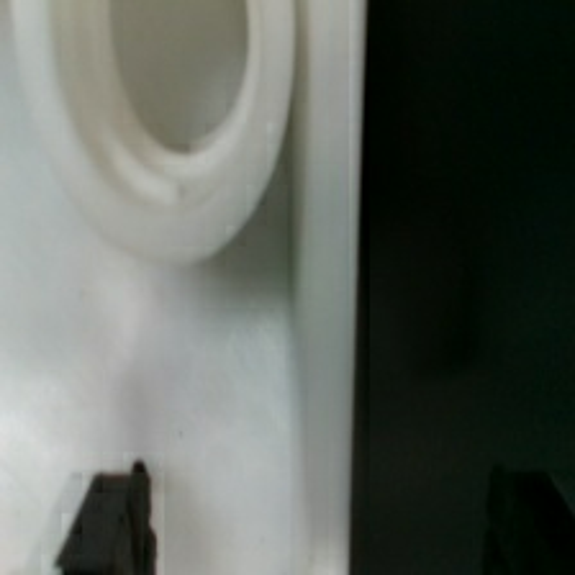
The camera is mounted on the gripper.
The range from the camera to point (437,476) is 10.6cm.
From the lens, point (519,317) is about 9.8cm away.
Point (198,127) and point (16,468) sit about 6.0cm from each other.
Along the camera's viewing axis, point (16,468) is 9.1cm out.
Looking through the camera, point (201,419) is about 9.4cm away.
